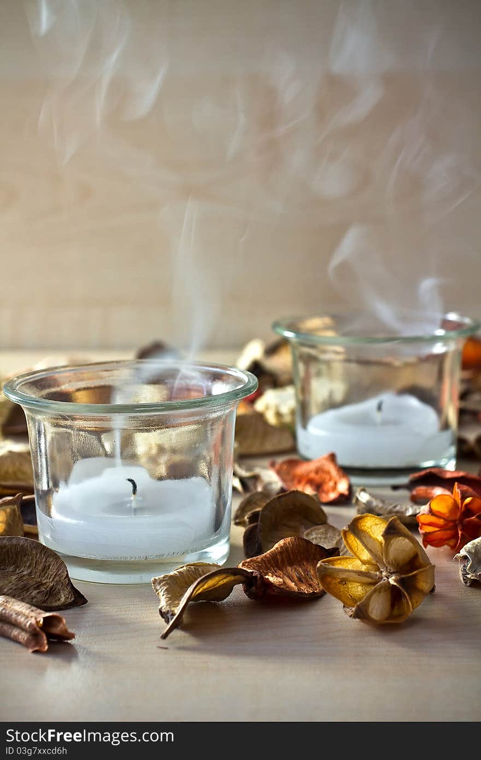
Q: How wide is the yellow dried pod located at (377, 571), for grasping purposes?
A: Approx. 2.3 centimetres.
Q: Estimate how far from the lens the dried potpourri piece located at (249, 572) is.
A: Approx. 29.2 centimetres.
Q: Which one is deeper in the image, the glass rim located at (342, 340) or the brown dried pod located at (287, 569)?
A: The glass rim.
Q: Work out how long the white wax candle located at (127, 514) is.
A: Approx. 4.2 centimetres.
